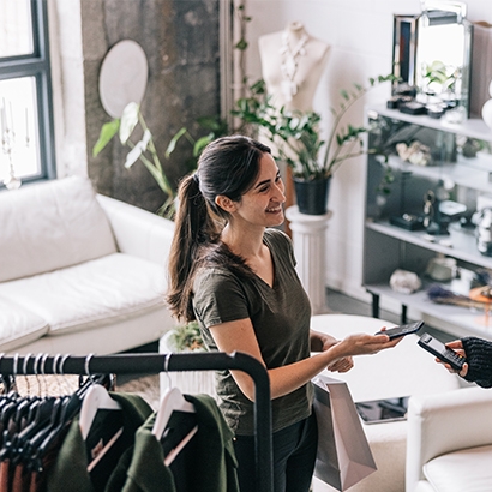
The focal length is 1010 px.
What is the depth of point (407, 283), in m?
4.832
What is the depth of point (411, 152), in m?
4.547
